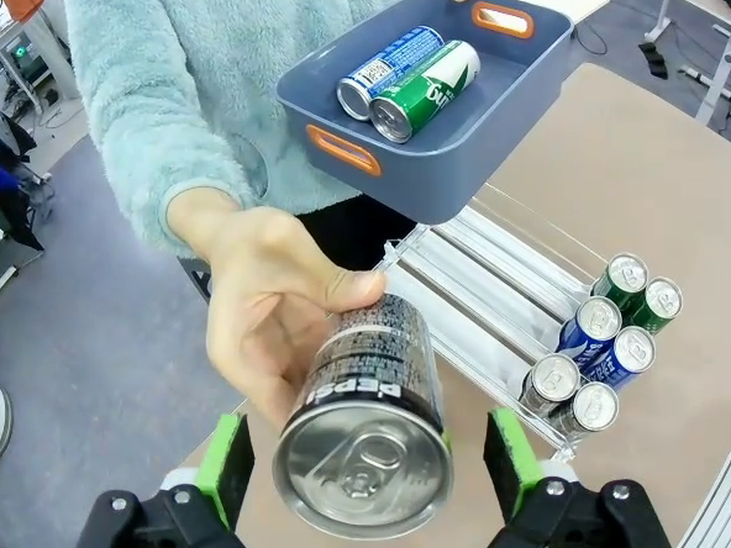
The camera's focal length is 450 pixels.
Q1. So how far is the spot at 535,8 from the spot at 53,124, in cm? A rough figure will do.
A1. 361 centimetres

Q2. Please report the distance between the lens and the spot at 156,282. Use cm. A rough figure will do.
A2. 182 centimetres

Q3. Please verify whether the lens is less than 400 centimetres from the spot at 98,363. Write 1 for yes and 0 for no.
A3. 1

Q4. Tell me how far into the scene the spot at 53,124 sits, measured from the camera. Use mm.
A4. 2726 millimetres

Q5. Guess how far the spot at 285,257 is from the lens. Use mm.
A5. 225 millimetres

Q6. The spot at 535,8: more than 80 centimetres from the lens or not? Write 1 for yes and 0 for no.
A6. 0

